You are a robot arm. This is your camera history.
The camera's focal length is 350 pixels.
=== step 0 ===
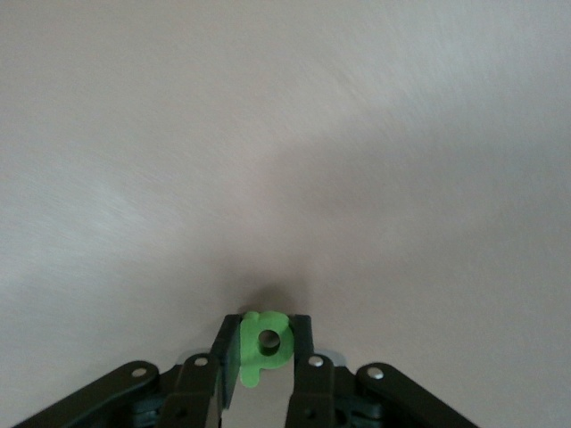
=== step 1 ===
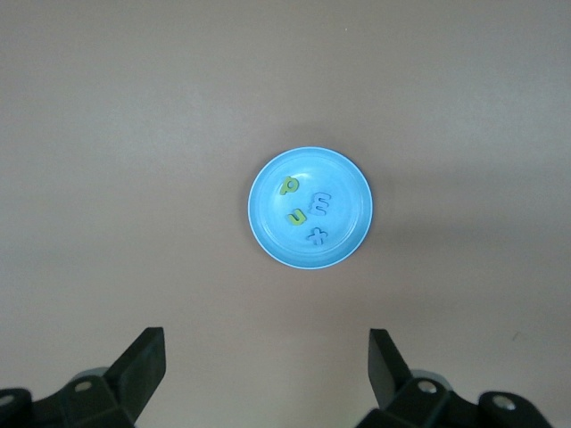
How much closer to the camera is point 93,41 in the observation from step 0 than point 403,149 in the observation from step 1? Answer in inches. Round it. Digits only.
16

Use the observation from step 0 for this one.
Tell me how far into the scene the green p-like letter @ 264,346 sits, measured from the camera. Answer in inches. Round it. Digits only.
6

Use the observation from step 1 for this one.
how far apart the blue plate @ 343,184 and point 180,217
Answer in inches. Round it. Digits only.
11

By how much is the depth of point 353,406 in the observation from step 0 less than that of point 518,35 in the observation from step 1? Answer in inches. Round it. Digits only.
16

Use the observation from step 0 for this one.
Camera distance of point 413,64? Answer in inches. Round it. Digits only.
6

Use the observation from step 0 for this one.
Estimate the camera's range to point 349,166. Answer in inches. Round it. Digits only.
6

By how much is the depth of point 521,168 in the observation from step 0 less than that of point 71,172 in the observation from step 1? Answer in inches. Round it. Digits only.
17

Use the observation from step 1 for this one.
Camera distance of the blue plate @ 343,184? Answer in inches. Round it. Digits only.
22

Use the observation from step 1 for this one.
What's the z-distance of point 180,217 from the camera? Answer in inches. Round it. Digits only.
23

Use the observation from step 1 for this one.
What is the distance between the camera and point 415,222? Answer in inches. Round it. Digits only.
23

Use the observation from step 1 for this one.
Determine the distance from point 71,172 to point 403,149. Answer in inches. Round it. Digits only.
22

